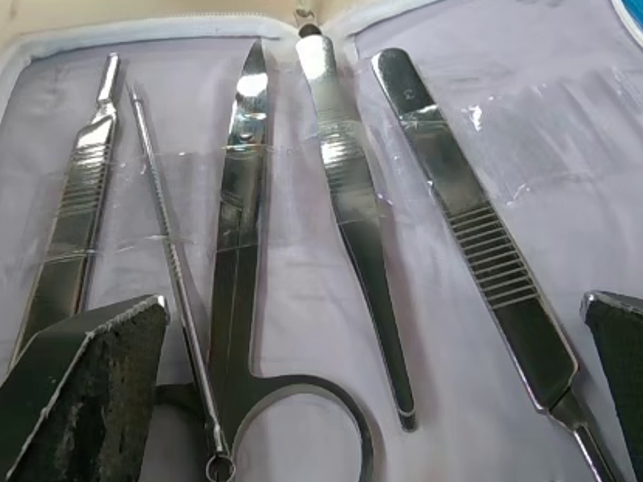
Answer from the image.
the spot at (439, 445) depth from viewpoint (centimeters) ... 8.8
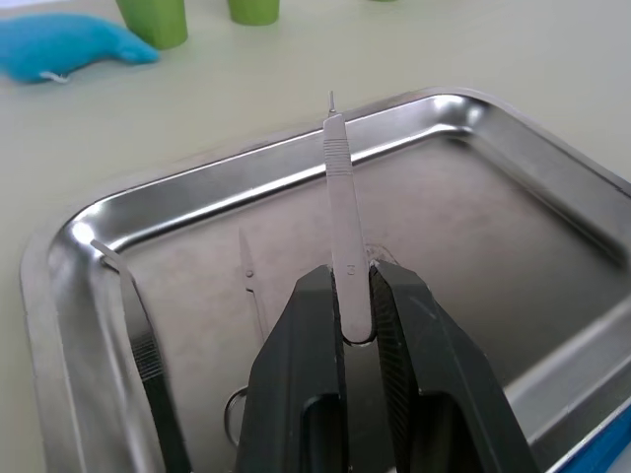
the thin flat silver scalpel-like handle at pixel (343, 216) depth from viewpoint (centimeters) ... 10.8
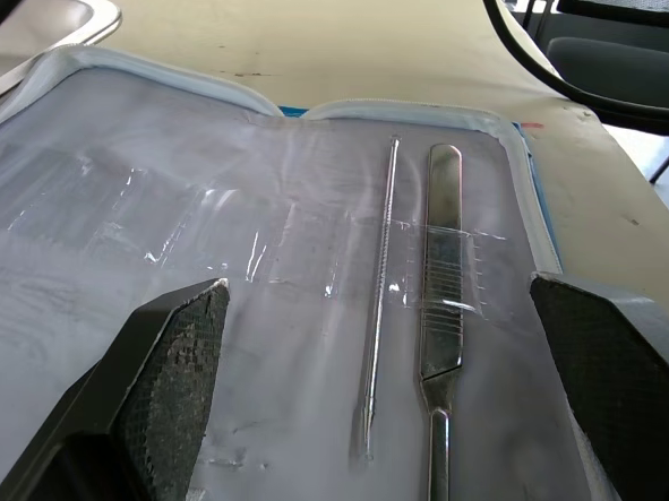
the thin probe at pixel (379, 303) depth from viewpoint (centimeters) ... 10.9
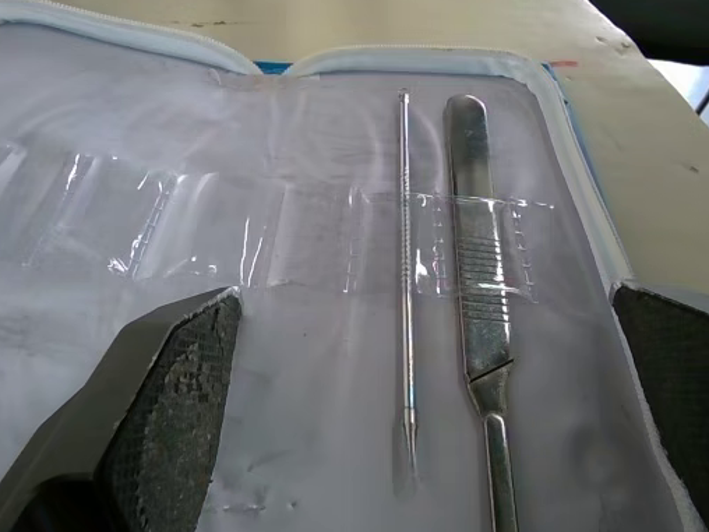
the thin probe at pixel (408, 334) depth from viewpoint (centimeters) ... 10.4
